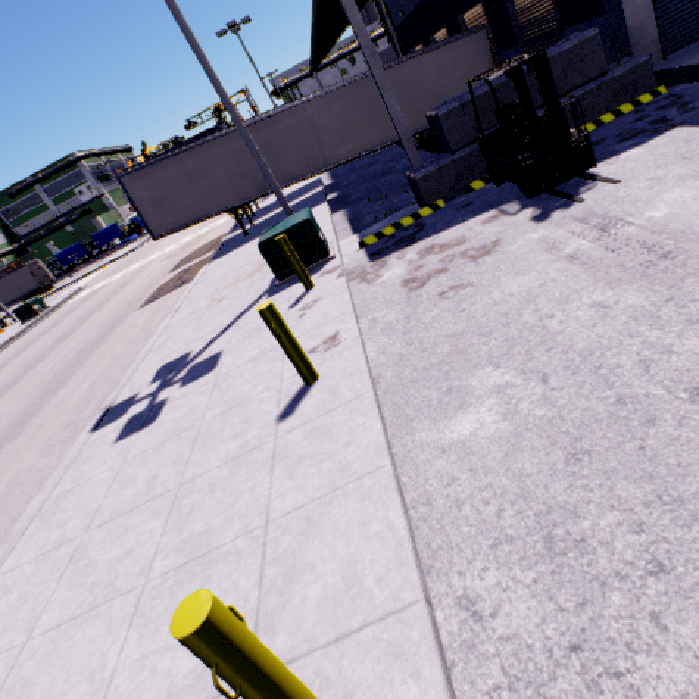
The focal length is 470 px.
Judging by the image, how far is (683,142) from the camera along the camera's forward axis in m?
7.09

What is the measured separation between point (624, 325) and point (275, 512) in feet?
12.2

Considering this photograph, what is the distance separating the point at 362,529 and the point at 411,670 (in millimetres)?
1118

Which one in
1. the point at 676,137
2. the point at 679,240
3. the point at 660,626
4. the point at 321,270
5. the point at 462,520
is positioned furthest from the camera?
the point at 321,270

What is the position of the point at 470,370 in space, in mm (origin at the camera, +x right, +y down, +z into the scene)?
(1307, 208, 4987)

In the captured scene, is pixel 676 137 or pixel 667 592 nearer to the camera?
pixel 667 592

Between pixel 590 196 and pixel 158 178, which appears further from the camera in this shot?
pixel 158 178

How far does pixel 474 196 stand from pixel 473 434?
730cm

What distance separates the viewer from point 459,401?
4.66m

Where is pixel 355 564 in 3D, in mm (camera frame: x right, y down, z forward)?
(59, 1546, 3542)

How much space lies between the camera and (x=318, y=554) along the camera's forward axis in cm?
380

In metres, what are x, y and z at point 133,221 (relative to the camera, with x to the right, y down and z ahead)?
(-34.06, -20.60, 76.27)

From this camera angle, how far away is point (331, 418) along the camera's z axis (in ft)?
17.3

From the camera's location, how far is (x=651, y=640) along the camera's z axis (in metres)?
2.40

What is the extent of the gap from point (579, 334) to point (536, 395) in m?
0.90

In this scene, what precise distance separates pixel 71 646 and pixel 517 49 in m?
19.2

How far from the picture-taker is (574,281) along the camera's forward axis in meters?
5.37

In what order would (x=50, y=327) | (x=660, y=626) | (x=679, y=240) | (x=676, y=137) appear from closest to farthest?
(x=660, y=626) < (x=679, y=240) < (x=676, y=137) < (x=50, y=327)

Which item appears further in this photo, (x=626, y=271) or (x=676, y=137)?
(x=676, y=137)

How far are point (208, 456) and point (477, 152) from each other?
28.2 ft

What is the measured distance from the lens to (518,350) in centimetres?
484

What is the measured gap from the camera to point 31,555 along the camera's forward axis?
605cm

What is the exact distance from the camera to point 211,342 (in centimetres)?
974
